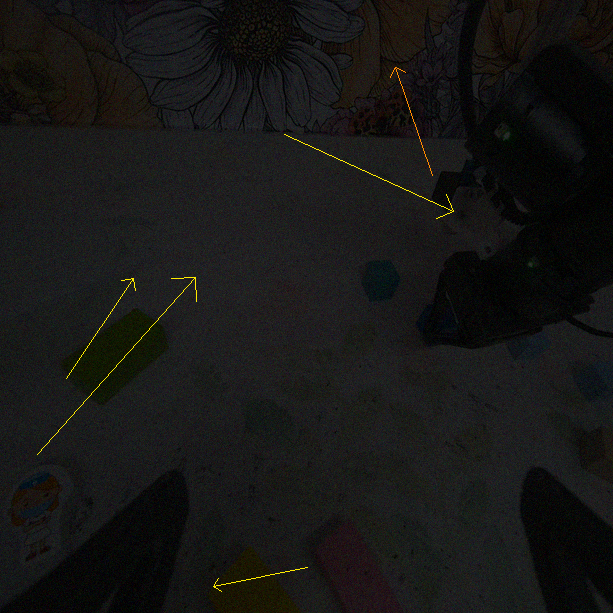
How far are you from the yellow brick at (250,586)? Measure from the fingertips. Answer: About 0.162 meters.
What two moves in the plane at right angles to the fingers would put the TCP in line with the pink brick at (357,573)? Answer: 0.002 meters right; 0.155 meters down.
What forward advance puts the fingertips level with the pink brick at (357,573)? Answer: About 0.058 meters.
